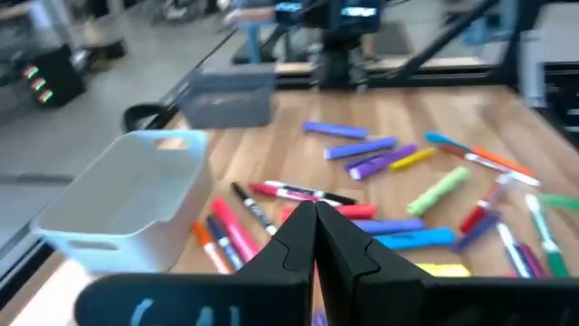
> For the slim orange plastic marker located at x=491, y=157, the stationary target, which direction must the blue-purple highlighter located at x=336, y=152 be moved horizontally in the image?
Right
> How do I get the purple marker located at x=374, y=166 to the location of the blue-purple highlighter located at x=336, y=152? Answer in camera directions: left/right, up/down, forward/back. No need to be exact.
52 millimeters left, 22 millimeters up and 36 millimeters forward
> For the gripper to distance itself from the yellow highlighter located at x=422, y=154, does it need to move left or right?
Left
> Does moving the gripper forward 600 millimeters result in the fingertips stopping short of the slim orange plastic marker located at x=491, y=157? Reply YES or NO.
NO
> Does moving the gripper forward 210 millimeters result in the fingertips passing the yellow highlighter located at x=422, y=154? Reply YES or NO.
NO
